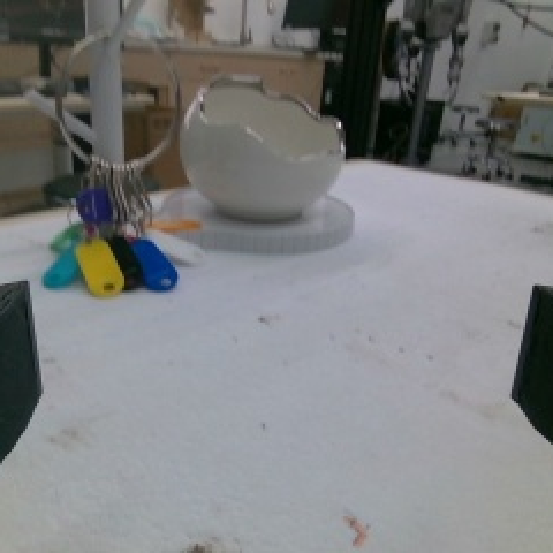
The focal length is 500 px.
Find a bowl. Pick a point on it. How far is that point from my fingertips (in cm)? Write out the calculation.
Where the fingertips would meet: at (271, 304), depth ≈ 11.2 cm
Bowl: at (261, 148), depth ≈ 35.6 cm
Forward = object depth - fingertip depth = 35.6 - 11.2 = 24.4 cm
Right of the fingertips ≈ 1.6 cm
Down from the fingertips ≈ -9.7 cm
Total distance = sqrt(forward^2 + right^2 + down^2) = sqrt(24.4^2 + 1.6^2 + (-9.7)^2) = 26.3 cm
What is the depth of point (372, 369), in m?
0.238
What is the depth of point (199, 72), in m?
2.708
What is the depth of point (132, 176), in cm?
33.9
